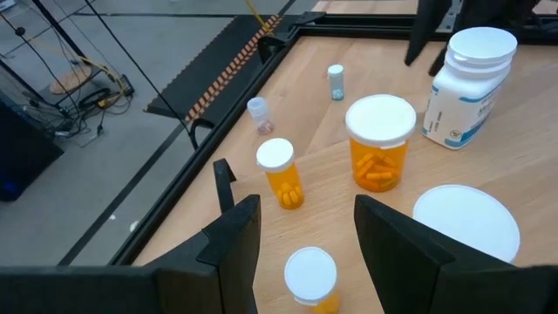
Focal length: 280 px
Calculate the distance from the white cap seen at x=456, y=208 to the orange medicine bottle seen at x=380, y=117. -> 7.5 centimetres
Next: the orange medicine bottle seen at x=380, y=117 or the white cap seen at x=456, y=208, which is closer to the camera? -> the white cap
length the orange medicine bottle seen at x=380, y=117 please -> 7.5 centimetres
